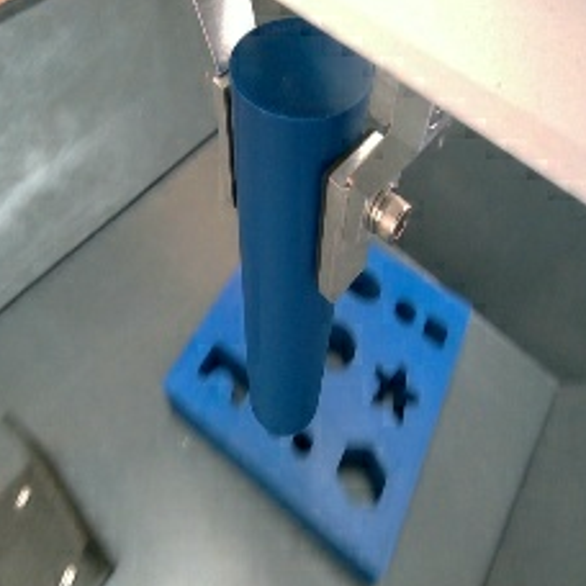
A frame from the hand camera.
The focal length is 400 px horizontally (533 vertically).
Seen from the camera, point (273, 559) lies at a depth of 35.6 cm.
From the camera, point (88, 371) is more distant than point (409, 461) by 7.2 cm.
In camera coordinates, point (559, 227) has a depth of 39.4 cm.
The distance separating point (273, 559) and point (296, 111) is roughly 33.1 cm.
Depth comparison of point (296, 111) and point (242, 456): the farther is point (242, 456).
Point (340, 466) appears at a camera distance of 39.1 cm.
